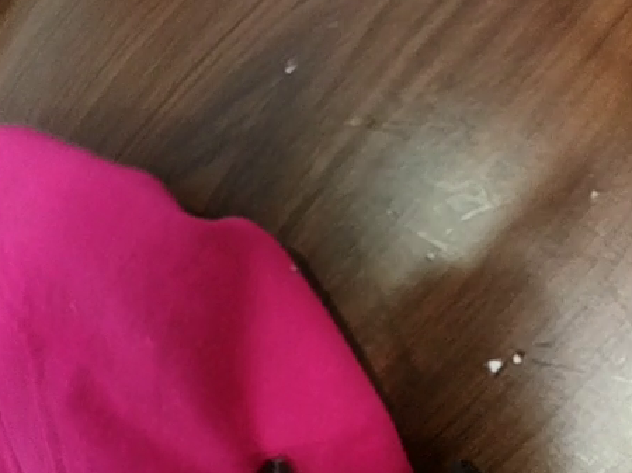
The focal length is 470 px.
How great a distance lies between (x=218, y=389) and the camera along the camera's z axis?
97 mm

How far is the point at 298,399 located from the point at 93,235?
64 millimetres

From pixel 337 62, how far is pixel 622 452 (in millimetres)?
119

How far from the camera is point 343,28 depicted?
11.6 cm

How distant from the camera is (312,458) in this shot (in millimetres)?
93

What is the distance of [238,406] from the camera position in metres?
0.097

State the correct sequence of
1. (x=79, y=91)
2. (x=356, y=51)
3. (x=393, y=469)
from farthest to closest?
1. (x=79, y=91)
2. (x=356, y=51)
3. (x=393, y=469)

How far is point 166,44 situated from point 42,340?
93 millimetres

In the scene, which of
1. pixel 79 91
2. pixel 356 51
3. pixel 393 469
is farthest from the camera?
pixel 79 91

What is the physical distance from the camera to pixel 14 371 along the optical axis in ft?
0.377

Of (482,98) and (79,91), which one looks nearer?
(482,98)

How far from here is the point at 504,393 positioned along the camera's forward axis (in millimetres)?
95

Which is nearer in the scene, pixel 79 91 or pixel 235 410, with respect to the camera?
pixel 235 410

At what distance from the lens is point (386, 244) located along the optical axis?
10.7cm

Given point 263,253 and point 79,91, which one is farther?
point 79,91

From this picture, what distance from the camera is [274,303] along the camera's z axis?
102 mm

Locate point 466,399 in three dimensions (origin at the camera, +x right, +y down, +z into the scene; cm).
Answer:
(3.3, 3.7, 9.8)

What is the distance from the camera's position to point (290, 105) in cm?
11.8

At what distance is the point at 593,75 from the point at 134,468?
14.5cm

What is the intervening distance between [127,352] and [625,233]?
11.7 centimetres

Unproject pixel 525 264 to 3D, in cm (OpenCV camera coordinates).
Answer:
(4.6, 0.6, 9.7)

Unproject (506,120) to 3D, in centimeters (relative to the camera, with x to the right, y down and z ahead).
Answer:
(4.4, -2.7, 10.1)
